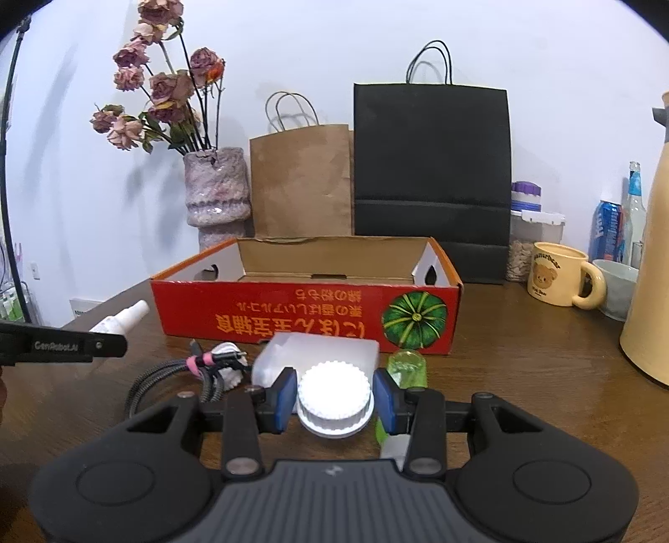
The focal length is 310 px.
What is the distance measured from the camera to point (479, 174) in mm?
416

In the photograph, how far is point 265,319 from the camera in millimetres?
300

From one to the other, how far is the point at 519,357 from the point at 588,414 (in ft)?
0.330

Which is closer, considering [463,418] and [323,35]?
[463,418]

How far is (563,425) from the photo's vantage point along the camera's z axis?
0.583 ft

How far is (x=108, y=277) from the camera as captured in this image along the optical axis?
840mm

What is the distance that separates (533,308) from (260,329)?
1.185 ft

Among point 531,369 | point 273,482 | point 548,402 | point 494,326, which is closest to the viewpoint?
point 273,482

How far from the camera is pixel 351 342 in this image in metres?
0.237

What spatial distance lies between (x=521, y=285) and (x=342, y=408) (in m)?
0.454

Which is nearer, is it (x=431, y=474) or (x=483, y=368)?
(x=431, y=474)

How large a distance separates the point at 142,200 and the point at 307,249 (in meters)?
0.558

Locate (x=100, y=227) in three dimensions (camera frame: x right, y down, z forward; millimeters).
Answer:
(-763, -240, 773)

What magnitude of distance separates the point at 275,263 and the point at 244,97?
0.391 metres

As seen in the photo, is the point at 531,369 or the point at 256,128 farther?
the point at 256,128

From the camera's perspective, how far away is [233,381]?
0.238 meters

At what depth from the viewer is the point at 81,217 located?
0.779 meters

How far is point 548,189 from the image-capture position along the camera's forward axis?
0.488 meters

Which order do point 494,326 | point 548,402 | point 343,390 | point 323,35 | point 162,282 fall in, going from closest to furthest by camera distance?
point 343,390, point 548,402, point 162,282, point 494,326, point 323,35

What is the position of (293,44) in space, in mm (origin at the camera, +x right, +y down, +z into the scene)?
(-90, -539, 479)

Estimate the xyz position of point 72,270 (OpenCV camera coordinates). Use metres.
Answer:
(-1.024, -0.124, 0.882)

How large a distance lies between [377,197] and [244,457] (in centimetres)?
46.5

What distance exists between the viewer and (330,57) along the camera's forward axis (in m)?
0.482
